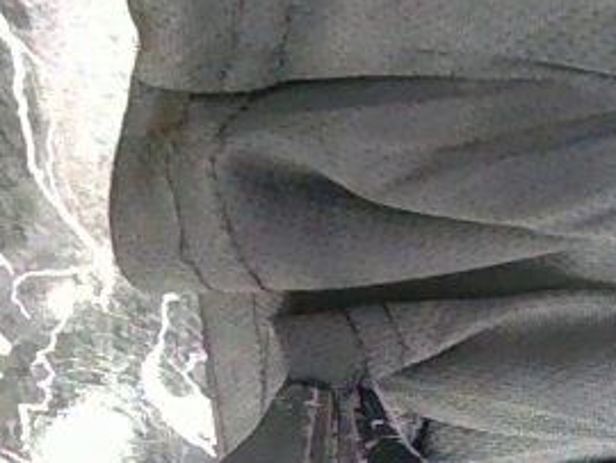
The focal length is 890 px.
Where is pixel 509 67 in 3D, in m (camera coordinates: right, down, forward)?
(0.027, -0.021, 0.117)

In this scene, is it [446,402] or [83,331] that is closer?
[446,402]

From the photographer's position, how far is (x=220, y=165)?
0.420 ft

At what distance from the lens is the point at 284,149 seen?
12.6 cm

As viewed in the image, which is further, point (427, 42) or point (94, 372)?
point (94, 372)

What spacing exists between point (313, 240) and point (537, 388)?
4.4 cm

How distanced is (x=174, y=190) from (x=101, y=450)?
0.261 ft

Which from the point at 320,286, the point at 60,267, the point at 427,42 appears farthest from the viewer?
the point at 60,267

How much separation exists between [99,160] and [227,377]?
4.5 centimetres

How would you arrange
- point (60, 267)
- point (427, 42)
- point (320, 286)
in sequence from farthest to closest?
point (60, 267) > point (320, 286) > point (427, 42)

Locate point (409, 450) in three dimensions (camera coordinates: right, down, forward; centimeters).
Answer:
(1.2, 2.6, 10.5)

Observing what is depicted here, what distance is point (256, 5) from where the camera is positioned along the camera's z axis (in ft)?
0.383

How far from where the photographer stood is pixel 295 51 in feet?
0.397

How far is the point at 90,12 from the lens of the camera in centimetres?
12.9

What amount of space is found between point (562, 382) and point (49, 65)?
9.3 cm

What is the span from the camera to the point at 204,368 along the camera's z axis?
167 mm

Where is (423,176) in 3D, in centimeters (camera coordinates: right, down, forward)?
(1.6, -0.8, 12.6)

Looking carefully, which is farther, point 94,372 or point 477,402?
point 94,372

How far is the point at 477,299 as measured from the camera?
13.9 centimetres

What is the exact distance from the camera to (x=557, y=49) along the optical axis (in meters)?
0.113

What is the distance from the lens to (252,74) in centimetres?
12.3
